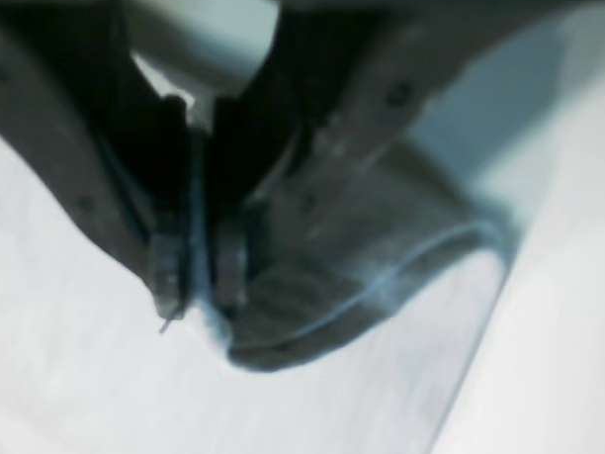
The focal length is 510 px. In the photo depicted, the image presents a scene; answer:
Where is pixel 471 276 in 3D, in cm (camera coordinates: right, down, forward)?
(4.6, 1.4, 15.8)

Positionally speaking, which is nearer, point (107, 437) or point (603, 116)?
point (603, 116)

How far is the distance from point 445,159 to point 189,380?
0.151 metres

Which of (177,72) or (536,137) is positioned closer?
(536,137)

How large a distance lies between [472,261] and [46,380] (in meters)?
0.280

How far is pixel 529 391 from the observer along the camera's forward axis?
15.6 centimetres

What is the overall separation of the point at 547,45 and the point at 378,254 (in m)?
0.067

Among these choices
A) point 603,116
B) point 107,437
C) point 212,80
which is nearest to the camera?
point 603,116

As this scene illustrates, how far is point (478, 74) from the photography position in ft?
0.485

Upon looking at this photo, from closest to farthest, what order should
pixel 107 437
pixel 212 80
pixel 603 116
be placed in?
1. pixel 603 116
2. pixel 212 80
3. pixel 107 437

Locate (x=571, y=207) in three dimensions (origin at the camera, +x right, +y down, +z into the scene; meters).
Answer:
(0.063, -0.005, 0.142)

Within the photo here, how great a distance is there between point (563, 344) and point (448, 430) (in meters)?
0.043

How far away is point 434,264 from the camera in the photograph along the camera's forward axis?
162mm

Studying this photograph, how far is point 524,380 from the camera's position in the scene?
15.6 centimetres

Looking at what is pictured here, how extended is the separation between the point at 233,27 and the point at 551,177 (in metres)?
0.111

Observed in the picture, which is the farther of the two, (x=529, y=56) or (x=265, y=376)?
(x=265, y=376)

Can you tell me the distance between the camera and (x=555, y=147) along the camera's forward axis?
142 mm

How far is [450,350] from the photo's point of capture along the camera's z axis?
0.541 feet

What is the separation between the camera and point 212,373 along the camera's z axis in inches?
8.77

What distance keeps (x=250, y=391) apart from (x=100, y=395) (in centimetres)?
12.0

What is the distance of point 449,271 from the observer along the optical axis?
16.1 cm

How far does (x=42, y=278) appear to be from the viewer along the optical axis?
11.80 inches

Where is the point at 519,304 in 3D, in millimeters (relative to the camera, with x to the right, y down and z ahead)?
(55, 20, 153)
